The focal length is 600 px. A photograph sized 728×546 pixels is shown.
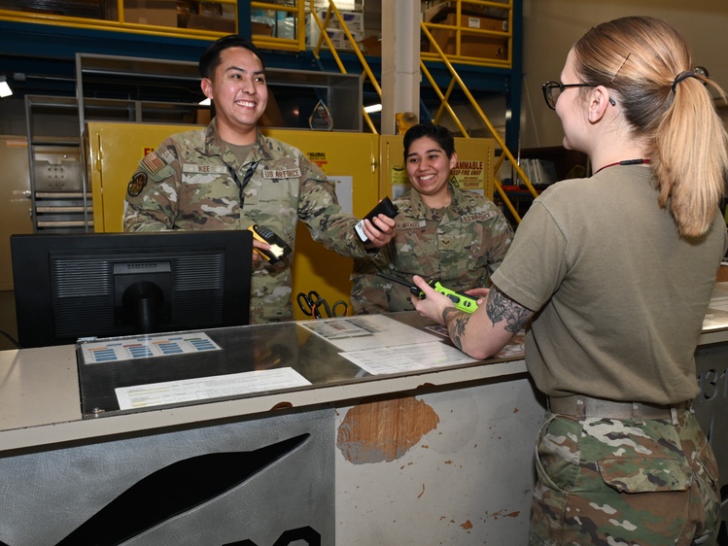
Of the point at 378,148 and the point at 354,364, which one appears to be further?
the point at 378,148

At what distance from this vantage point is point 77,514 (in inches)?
44.1

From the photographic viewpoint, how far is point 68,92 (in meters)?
8.30

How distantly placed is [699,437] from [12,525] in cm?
134

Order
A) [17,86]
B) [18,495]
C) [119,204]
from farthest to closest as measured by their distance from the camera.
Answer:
[17,86] → [119,204] → [18,495]

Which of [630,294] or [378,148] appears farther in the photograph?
[378,148]

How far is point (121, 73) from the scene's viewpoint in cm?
450

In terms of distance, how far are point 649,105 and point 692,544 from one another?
868 mm

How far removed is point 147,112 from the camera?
793cm

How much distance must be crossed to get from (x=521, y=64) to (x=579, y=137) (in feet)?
25.7

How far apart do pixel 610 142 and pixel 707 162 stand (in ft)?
0.57

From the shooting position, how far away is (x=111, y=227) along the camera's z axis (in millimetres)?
3220

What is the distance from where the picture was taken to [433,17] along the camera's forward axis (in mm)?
7852

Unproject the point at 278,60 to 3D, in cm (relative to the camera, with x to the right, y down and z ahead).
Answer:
(-92, -228, 646)

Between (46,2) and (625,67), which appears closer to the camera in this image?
(625,67)

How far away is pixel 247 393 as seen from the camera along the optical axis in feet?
3.76

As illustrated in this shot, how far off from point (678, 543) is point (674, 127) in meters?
0.77

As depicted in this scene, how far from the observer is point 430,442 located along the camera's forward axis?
1.46m

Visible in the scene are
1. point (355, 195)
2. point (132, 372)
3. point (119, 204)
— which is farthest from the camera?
point (355, 195)

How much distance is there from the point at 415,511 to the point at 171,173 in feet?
5.00

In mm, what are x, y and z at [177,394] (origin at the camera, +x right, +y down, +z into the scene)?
(-355, 232, 1143)

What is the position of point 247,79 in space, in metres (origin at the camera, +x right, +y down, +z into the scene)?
(-0.45, -0.75, 2.32)

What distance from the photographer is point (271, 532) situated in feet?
4.25
